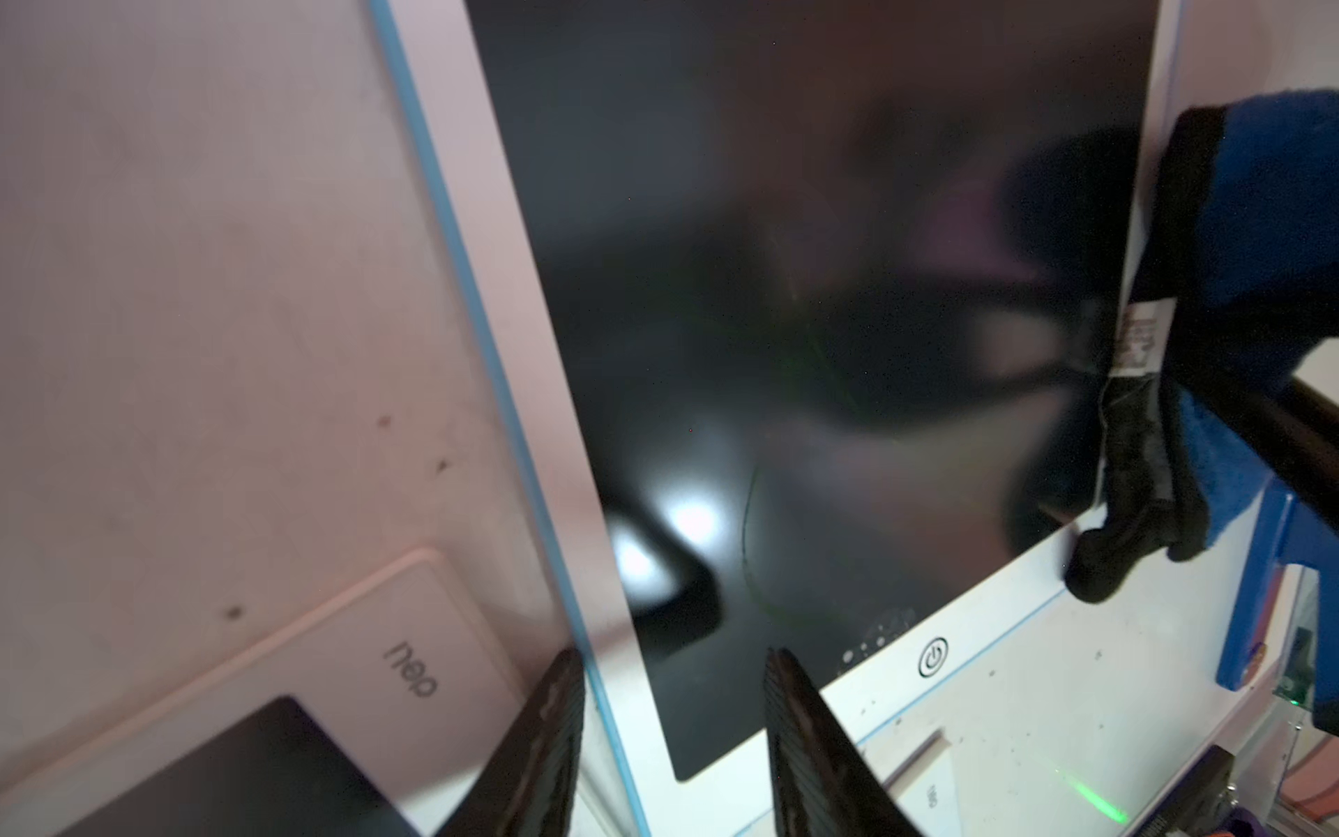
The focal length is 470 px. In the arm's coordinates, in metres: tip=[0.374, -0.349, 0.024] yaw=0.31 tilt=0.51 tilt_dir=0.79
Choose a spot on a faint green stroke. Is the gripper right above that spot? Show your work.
Faint green stroke: at (745, 554)
Going straight down, the gripper lands at: (658, 658)
Offset right in the image ≈ 0.021 m
Offset up in the image ≈ 0.017 m
Image right, in the arm's axes = (cos(yaw), sin(yaw)) = (cos(0.31), sin(0.31)) = (0.952, 0.305)
Image up, in the arm's axes = (-sin(yaw), cos(yaw)) = (-0.305, 0.952)
Move = offset right × image right + offset up × image up = 0.021 × (0.952, 0.305) + 0.017 × (-0.305, 0.952) = (0.015, 0.023) m
Goal = tip + move = (0.374, -0.349) + (0.015, 0.023) = (0.389, -0.326) m
Distance to move = √(0.015² + 0.023²) = 0.027 m
Lined up (within 0.02 m)? 0.027 ≥ 0.02, so no
